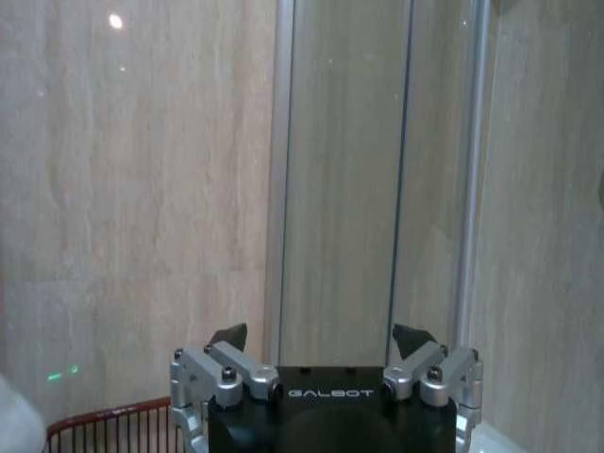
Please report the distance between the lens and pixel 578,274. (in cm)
88.6 cm
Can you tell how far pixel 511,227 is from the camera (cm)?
103.9 cm
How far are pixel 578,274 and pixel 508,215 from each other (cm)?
23.0 cm
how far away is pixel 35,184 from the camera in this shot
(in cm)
53.7 cm
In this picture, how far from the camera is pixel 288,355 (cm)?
69.9 cm
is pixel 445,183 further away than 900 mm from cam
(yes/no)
no
